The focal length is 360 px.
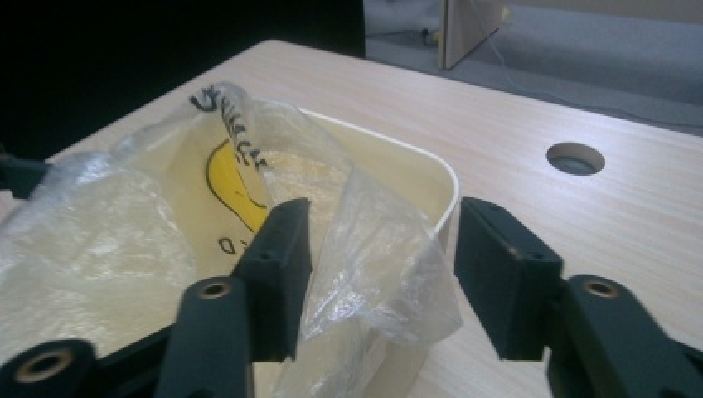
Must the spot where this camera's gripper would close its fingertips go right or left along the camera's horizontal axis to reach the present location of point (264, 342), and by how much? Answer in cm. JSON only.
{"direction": "left", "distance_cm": 2.6}

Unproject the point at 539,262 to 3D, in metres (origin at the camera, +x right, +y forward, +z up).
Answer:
(0.037, 0.070, -0.012)

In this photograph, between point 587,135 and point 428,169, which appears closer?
point 428,169

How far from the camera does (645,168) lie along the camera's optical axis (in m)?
0.325

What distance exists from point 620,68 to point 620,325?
1987mm

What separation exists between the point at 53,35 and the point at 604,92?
1.787 m

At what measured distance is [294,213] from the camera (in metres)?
0.092

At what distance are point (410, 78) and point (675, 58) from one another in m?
1.764

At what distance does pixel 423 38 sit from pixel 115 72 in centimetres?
167.2

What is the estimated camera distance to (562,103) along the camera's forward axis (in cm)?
144.8

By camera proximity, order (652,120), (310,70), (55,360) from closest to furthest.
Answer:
(55,360)
(310,70)
(652,120)

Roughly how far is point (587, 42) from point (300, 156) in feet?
6.930

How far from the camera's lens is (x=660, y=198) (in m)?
0.299

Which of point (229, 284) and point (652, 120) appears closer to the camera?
point (229, 284)

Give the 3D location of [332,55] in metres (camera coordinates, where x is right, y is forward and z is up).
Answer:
(-0.030, 0.576, 0.229)

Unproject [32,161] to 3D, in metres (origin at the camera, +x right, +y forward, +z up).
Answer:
(-0.185, 0.208, 0.022)

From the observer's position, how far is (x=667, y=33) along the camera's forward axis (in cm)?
171.4

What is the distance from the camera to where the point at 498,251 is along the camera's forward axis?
0.260 feet

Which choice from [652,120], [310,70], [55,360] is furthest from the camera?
[652,120]

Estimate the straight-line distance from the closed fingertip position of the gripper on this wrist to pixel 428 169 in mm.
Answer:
67

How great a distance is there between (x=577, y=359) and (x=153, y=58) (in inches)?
39.12

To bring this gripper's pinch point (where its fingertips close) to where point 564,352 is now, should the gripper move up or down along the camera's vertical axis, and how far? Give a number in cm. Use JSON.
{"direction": "down", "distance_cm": 2.2}

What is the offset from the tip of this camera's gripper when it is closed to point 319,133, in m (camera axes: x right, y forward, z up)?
(-0.025, 0.075, 0.041)

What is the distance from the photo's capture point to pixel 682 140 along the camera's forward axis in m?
0.343

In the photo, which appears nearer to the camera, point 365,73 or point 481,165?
point 481,165

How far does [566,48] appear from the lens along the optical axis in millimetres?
1742

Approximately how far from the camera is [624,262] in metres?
0.263
